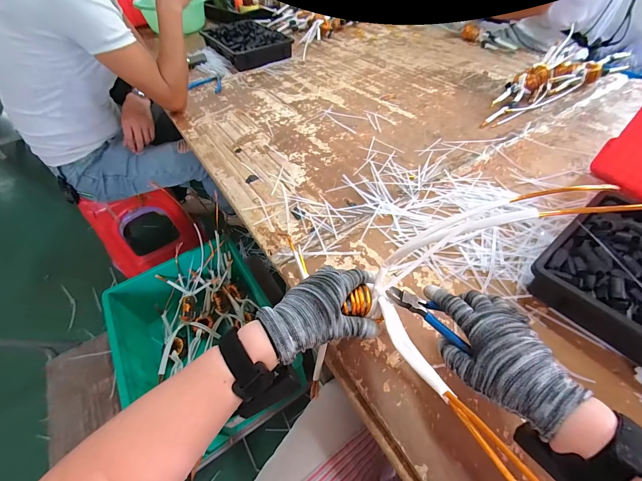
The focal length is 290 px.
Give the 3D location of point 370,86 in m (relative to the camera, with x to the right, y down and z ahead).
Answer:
(0.156, -0.491, 0.937)

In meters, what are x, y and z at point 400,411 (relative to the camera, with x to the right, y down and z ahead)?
(0.096, 0.208, 0.356)

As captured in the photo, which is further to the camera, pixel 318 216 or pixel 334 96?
pixel 334 96

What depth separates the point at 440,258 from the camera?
1.621 ft

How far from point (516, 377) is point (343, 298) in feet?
0.57

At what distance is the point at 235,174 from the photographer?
2.195ft

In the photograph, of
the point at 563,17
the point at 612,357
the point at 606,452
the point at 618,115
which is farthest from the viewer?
the point at 563,17

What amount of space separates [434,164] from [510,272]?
0.29m

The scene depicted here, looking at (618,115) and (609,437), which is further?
(618,115)

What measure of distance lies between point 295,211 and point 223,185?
7.30 inches

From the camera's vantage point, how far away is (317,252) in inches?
20.09

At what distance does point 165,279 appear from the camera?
979 millimetres

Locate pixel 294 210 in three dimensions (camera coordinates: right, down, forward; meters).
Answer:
(-0.052, -0.059, 0.577)

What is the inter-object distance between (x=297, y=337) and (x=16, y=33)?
3.303 ft

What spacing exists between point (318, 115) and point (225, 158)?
0.29 m

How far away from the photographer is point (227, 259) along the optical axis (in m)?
1.07

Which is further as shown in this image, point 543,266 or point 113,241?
point 113,241

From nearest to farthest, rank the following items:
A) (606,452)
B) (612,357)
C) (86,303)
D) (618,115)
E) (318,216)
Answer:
(606,452) → (612,357) → (318,216) → (618,115) → (86,303)

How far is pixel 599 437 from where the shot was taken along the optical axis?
224 millimetres

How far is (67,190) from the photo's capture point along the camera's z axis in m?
0.92

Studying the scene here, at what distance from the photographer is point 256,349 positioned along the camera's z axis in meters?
0.29

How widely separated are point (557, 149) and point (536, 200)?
0.674ft

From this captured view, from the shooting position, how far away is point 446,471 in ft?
1.05
